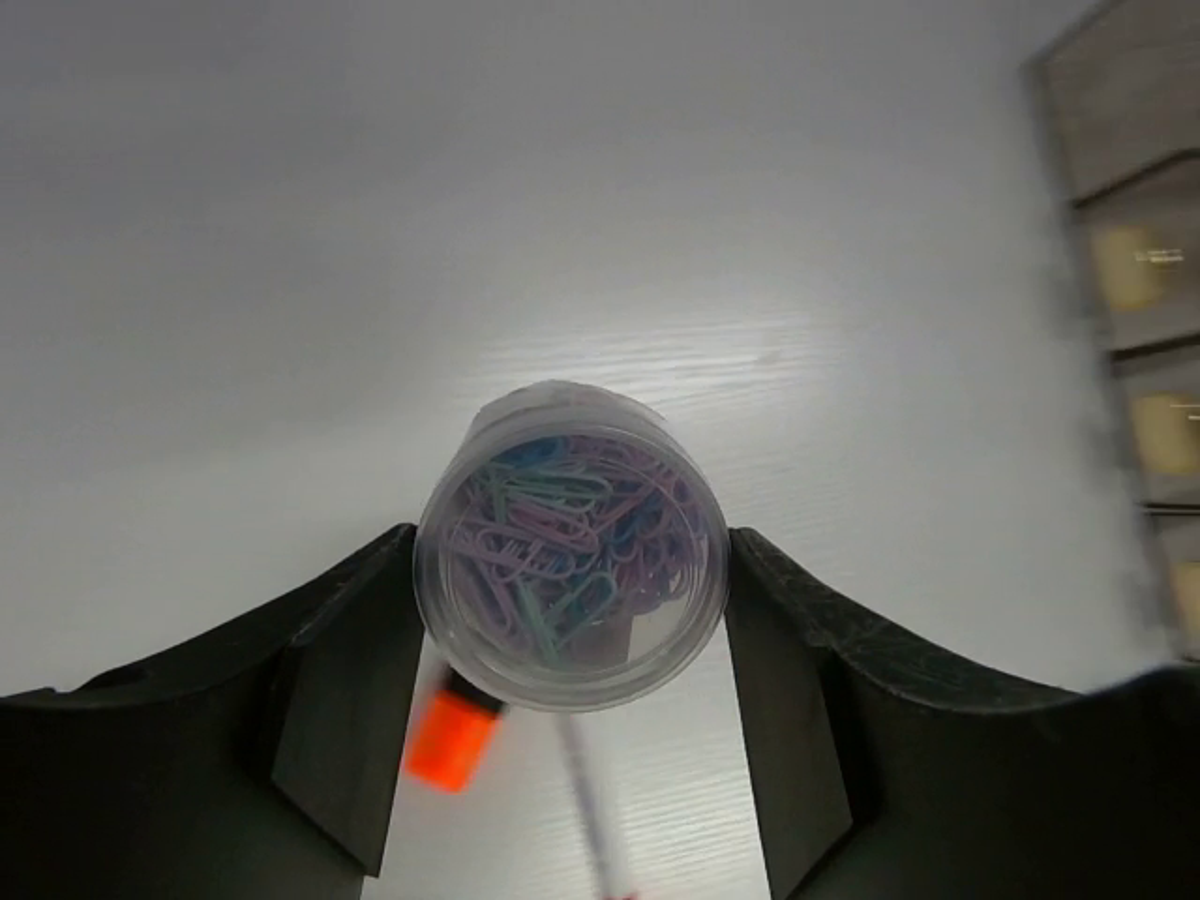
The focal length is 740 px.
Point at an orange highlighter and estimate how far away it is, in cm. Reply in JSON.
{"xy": [447, 745], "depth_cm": 27.6}
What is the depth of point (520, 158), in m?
0.311
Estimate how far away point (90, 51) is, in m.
0.279
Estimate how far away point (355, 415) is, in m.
0.290
